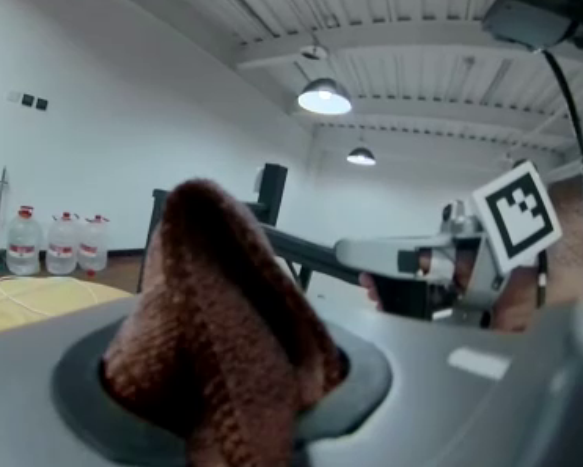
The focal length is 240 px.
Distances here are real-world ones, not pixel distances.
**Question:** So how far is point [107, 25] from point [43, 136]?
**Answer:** 1172 mm.

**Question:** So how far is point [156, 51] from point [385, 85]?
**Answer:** 3223 mm.

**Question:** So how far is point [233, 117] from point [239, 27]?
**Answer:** 1202 mm.

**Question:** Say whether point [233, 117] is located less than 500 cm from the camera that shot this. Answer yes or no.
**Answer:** Yes.

